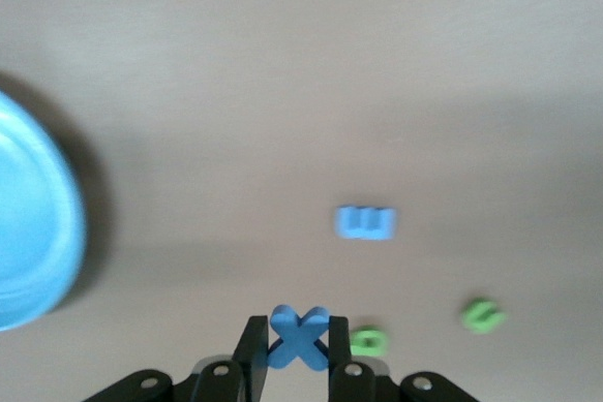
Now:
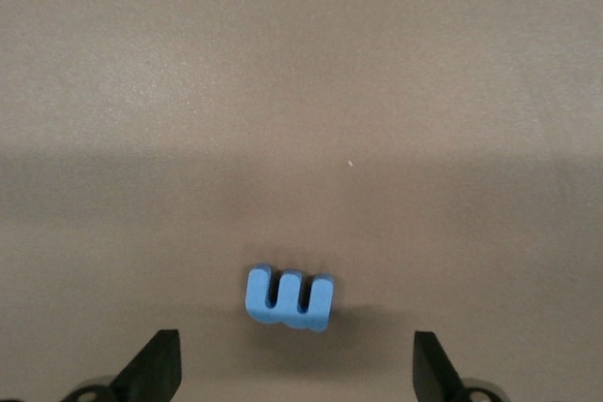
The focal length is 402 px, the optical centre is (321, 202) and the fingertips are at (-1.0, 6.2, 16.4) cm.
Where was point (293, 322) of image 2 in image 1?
[369, 236]
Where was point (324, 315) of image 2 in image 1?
[388, 230]
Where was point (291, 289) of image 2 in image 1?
[366, 217]
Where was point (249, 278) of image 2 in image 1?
[338, 213]
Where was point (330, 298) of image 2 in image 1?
[392, 219]
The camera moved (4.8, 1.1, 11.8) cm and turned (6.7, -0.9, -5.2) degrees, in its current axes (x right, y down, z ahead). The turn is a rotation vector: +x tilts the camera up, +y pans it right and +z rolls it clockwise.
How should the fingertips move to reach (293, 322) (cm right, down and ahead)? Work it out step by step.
Same point in image 1: (369, 236)
Lens distortion: small
Without the rotation = (369, 236) rotated by (-6.7, 0.9, 5.2) degrees = (371, 289)
Parallax in x = 371 − 293 = 78 px
Pixels from centre = 371 − 321 = 50 px
Depth = (focal length × move right − pixels from centre × move ahead) ÷ parallax = (402 × 4.8 − 50 × 11.8) ÷ 78 = (1929.6 − 590) ÷ 78 = 1339.6 ÷ 78 = 17.2 cm
Right of the camera = (x − centre x) × depth ÷ focal length = (293 − 321) × 17.2 ÷ 402 = -1.2 cm
Down from the camera = (y − centre y) × depth ÷ focal length = (322 − 202) × 17.2 ÷ 402 = 5.1 cm
Offset = (right, down, depth) − fingertips = (-1.2, 5.1, 17.2) − (-1.0, 6.2, 16.4) = (-0.2, -1.1, 0.8) cm
Would closing now pinch that exact spot? maybe
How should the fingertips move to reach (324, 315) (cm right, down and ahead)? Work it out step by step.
Same point in image 1: (388, 230)
Lens distortion: small
Without the rotation = (388, 230) rotated by (-6.7, 0.9, 5.2) degrees = (391, 284)
Parallax in x = 391 − 324 = 67 px
Pixels from centre = 391 − 321 = 70 px
Depth = (focal length × move right − pixels from centre × move ahead) ÷ parallax = (402 × 4.8 − 70 × 11.8) ÷ 67 = (1929.6 − 826) ÷ 67 = 1103.6 ÷ 67 = 16.5 cm
Right of the camera = (x − centre x) × depth ÷ focal length = (324 − 321) × 16.5 ÷ 402 = 0.1 cm
Down from the camera = (y − centre y) × depth ÷ focal length = (315 − 202) × 16.5 ÷ 402 = 4.6 cm
Offset = (right, down, depth) − fingertips = (0.1, 4.6, 16.5) − (-1.0, 6.2, 16.4) = (1.1, -1.6, 0.1) cm
Would closing now pinch that exact spot? maybe
